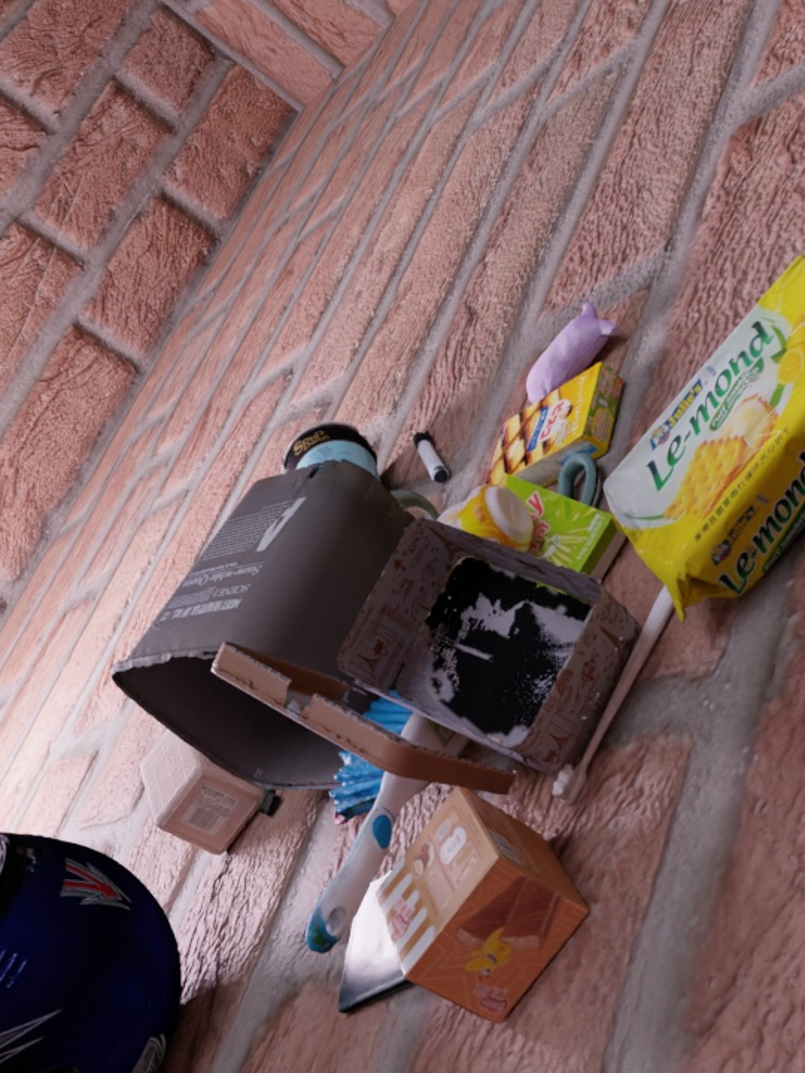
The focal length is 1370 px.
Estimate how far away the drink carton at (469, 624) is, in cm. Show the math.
Opposite edges: (427, 627), (513, 627)
Real span ≈ 6.8 cm
Span in pixels = 513 − 427 = 86 px
Distance from the camera = focal length × real span ÷ span in pixels = 1370 × 6.8 ÷ 86 = 108.3 cm
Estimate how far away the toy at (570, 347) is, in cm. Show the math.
Opposite edges: (600, 317), (528, 402)
Real span ≈ 10.5 cm
Span in pixels = √((600 − 528)² + (402 − 317)²) = 111 px
Distance from the camera = focal length × real span ÷ span in pixels = 1370 × 10.5 ÷ 111 = 129.6 cm
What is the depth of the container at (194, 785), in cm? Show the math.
Opposite edges: (139, 764), (244, 830)
Real span ≈ 12.0 cm
Span in pixels = √((244 − 139)² + (830 − 764)²) = 124 px
Distance from the camera = focal length × real span ÷ span in pixels = 1370 × 12.0 ÷ 124 = 132.6 cm
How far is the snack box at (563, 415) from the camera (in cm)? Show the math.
Opposite edges: (487, 476), (622, 396)
Real span ≈ 13.9 cm
Span in pixels = √((622 − 487)² + (476 − 396)²) = 157 px
Distance from the camera = focal length × real span ÷ span in pixels = 1370 × 13.9 ÷ 157 = 121.3 cm
